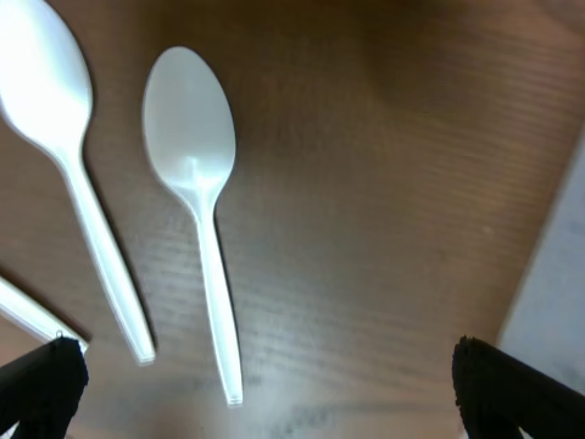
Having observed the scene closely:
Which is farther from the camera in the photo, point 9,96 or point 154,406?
point 154,406

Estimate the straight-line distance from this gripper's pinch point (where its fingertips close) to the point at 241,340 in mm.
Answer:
107

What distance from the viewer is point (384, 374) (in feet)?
0.692

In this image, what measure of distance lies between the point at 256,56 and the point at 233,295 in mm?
109

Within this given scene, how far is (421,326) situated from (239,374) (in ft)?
0.315

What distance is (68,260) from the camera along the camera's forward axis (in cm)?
17.7

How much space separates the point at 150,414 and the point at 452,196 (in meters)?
0.188

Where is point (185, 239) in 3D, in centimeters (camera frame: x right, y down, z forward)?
(-5.0, 0.9, 18.1)

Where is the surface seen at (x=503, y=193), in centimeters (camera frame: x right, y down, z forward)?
(9.9, -1.2, 19.3)

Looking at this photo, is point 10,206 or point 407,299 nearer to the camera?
point 10,206

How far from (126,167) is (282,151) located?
0.069 meters

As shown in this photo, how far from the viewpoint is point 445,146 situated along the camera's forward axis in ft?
0.604

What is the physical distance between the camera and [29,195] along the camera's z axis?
6.62 inches

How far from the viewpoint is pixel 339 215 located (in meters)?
0.187

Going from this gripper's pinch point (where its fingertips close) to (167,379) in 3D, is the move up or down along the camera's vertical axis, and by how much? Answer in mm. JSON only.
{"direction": "down", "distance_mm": 48}

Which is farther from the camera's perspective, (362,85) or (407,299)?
(407,299)

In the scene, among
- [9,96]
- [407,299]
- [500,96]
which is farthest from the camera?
[407,299]

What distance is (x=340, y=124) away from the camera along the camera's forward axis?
17.6 centimetres

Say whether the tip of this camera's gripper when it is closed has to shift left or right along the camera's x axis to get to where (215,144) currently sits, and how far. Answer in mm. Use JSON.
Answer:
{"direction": "left", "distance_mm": 26}

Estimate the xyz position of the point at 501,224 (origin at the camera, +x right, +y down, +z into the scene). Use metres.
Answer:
(0.100, 0.003, 0.197)

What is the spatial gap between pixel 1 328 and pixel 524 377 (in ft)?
0.704

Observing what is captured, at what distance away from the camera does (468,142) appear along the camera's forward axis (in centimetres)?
18.5

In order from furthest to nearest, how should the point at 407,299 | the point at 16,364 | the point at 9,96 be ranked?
1. the point at 407,299
2. the point at 9,96
3. the point at 16,364

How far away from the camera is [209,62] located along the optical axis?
0.164m

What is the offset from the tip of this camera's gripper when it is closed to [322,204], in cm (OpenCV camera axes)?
(2.1, -4.1, 9.0)

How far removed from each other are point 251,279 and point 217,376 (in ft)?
0.184

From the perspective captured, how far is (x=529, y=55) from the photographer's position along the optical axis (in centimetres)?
17.8
